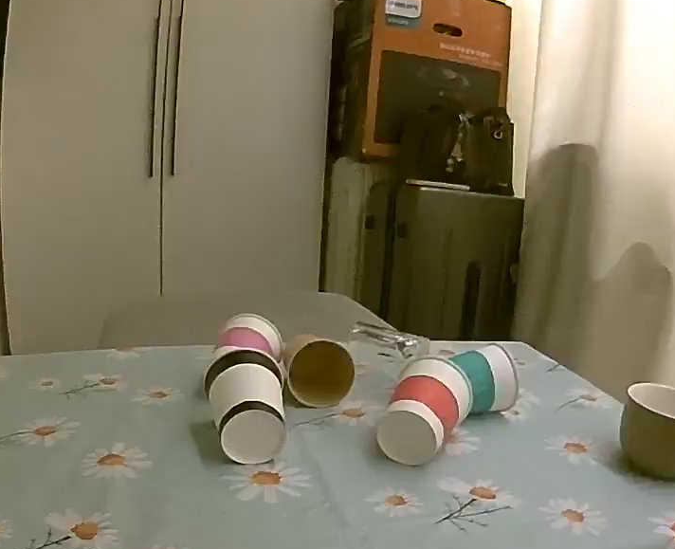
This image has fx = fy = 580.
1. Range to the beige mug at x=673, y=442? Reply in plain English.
Approximately 45 centimeters.
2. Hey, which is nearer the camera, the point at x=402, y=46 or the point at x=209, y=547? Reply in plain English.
The point at x=209, y=547 is closest.
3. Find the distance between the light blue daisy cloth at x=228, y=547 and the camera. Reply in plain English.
The depth is 35 centimeters.
